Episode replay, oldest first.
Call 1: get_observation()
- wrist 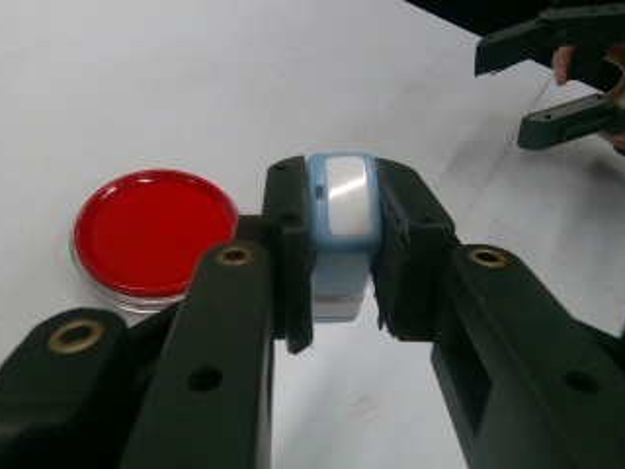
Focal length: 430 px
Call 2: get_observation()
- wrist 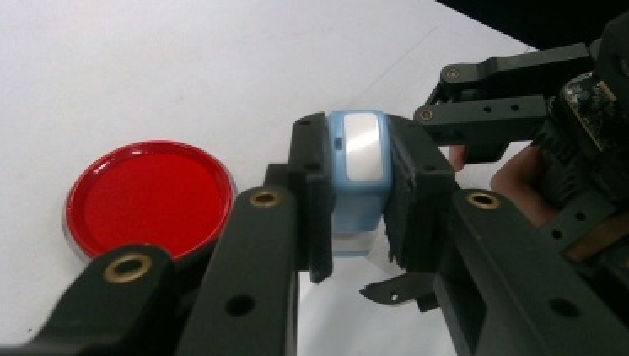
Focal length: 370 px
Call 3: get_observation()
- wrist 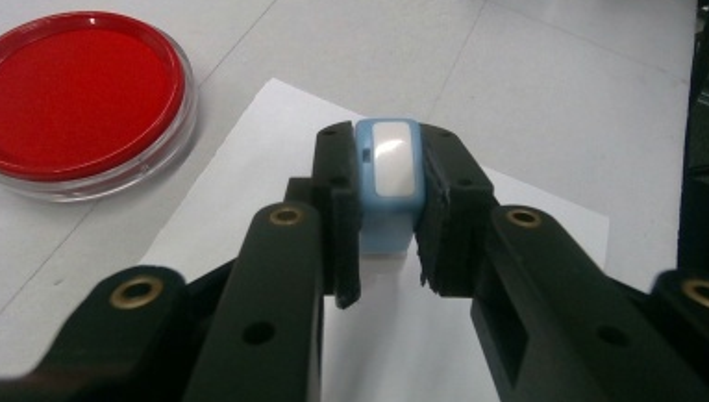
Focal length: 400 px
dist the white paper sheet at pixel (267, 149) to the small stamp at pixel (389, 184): 2.9 in
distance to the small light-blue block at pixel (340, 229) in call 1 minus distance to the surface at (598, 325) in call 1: -5.6 in
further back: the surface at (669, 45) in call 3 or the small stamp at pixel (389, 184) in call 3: the surface at (669, 45) in call 3
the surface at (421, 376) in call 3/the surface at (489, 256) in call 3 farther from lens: the surface at (421, 376) in call 3
